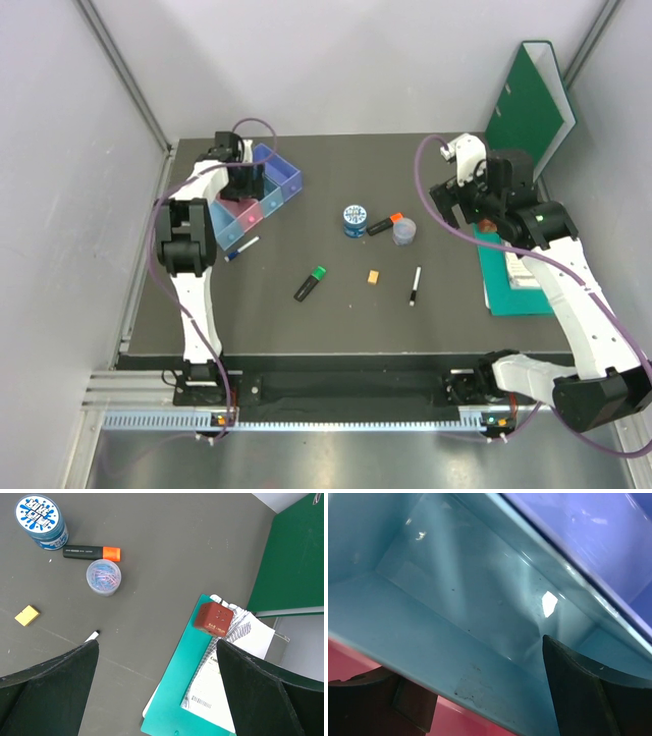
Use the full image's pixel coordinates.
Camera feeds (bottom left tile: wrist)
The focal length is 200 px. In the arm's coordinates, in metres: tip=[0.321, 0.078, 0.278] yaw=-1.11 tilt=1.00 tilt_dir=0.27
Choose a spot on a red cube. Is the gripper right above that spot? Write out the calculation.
Red cube: pixel (213, 618)
Spot straight below the gripper: (122, 638)
Offset right in the picture ≈ 0.169 m
Offset up in the picture ≈ 0.040 m
Picture right, in the arm's axes = (cos(yaw), sin(yaw)) = (cos(-1.11), sin(-1.11)) = (0.445, -0.896)
Picture up, in the arm's axes = (-sin(yaw), cos(yaw)) = (0.896, 0.445)
Move = offset right × picture right + offset up × picture up = 0.169 × (0.445, -0.896) + 0.040 × (0.896, 0.445) = (0.111, -0.134) m
New position = tip + move = (0.321, 0.078) + (0.111, -0.134) = (0.432, -0.056) m
Distance to move = √(0.111² + (-0.134)²) = 0.174 m
Lined up (within 0.02 m)? 0.174 ≥ 0.02, so no
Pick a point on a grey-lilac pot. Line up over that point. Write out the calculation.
Grey-lilac pot: pixel (103, 577)
Spot straight below the gripper: (122, 638)
Offset right in the picture ≈ -0.041 m
Offset up in the picture ≈ 0.107 m
Picture right, in the arm's axes = (cos(yaw), sin(yaw)) = (cos(-1.11), sin(-1.11)) = (0.445, -0.896)
Picture up, in the arm's axes = (-sin(yaw), cos(yaw)) = (0.896, 0.445)
Move = offset right × picture right + offset up × picture up = -0.041 × (0.445, -0.896) + 0.107 × (0.896, 0.445) = (0.078, 0.084) m
New position = tip + move = (0.321, 0.078) + (0.078, 0.084) = (0.399, 0.162) m
Distance to move = √(0.078² + 0.084²) = 0.115 m
Lined up before moving (within 0.02 m)? 0.115 ≥ 0.02, so no
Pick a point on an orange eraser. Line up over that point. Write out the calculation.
Orange eraser: pixel (111, 554)
Spot straight below the gripper: (122, 638)
Offset right in the picture ≈ -0.027 m
Offset up in the picture ≈ 0.163 m
Picture right, in the arm's axes = (cos(yaw), sin(yaw)) = (cos(-1.11), sin(-1.11)) = (0.445, -0.896)
Picture up, in the arm's axes = (-sin(yaw), cos(yaw)) = (0.896, 0.445)
Move = offset right × picture right + offset up × picture up = -0.027 × (0.445, -0.896) + 0.163 × (0.896, 0.445) = (0.134, 0.097) m
New position = tip + move = (0.321, 0.078) + (0.134, 0.097) = (0.455, 0.175) m
Distance to move = √(0.134² + 0.097²) = 0.165 m
Lined up before moving (within 0.02 m)? 0.165 ≥ 0.02, so no
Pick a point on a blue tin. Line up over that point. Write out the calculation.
Blue tin: pixel (40, 518)
Spot straight below the gripper: (122, 638)
Offset right in the picture ≈ -0.138 m
Offset up in the picture ≈ 0.187 m
Picture right, in the arm's axes = (cos(yaw), sin(yaw)) = (cos(-1.11), sin(-1.11)) = (0.445, -0.896)
Picture up, in the arm's axes = (-sin(yaw), cos(yaw)) = (0.896, 0.445)
Move = offset right × picture right + offset up × picture up = -0.138 × (0.445, -0.896) + 0.187 × (0.896, 0.445) = (0.106, 0.207) m
New position = tip + move = (0.321, 0.078) + (0.106, 0.207) = (0.427, 0.285) m
Distance to move = √(0.106² + 0.207²) = 0.233 m
Lined up before moving (within 0.02 m)? 0.233 ≥ 0.02, so no
